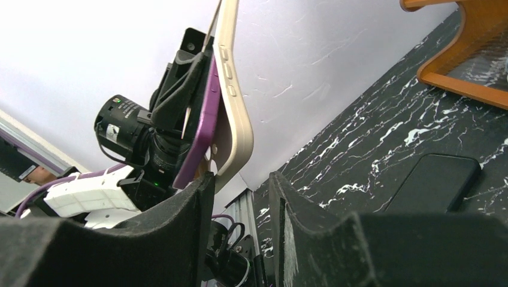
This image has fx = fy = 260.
The distance from the camera to the dark phone at pixel (436, 185) is 33.3cm.
In this image, the dark phone at pixel (436, 185) sits on the gripper's right.
Seen from the wrist camera, the beige case at pixel (233, 137) is offset from the fingertips by 0.2cm left.
